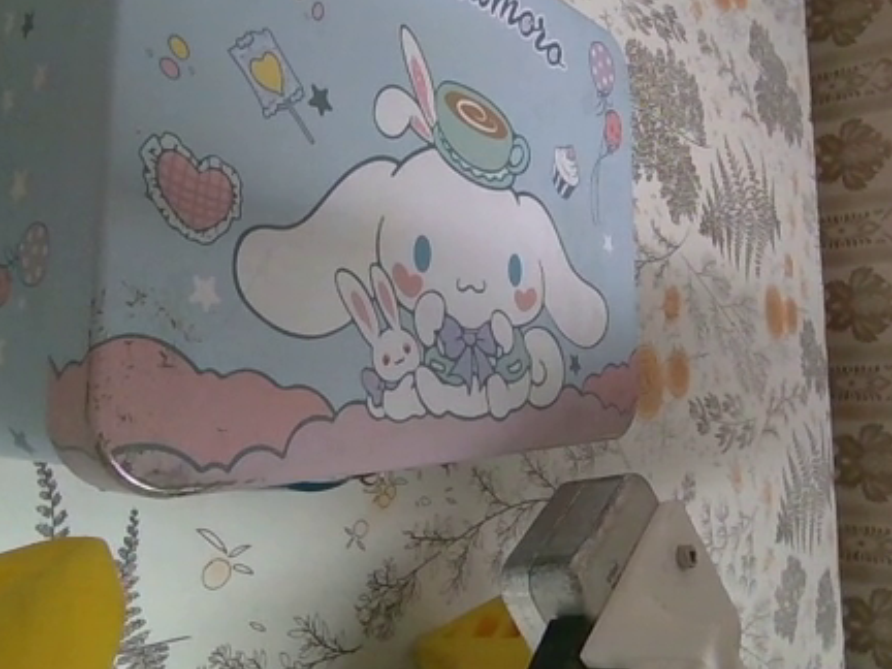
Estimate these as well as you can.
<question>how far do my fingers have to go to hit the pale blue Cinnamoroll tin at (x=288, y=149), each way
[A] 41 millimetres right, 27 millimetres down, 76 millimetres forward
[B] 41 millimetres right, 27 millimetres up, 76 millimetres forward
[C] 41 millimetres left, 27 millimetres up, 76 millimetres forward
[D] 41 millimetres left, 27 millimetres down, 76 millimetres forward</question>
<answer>[C] 41 millimetres left, 27 millimetres up, 76 millimetres forward</answer>
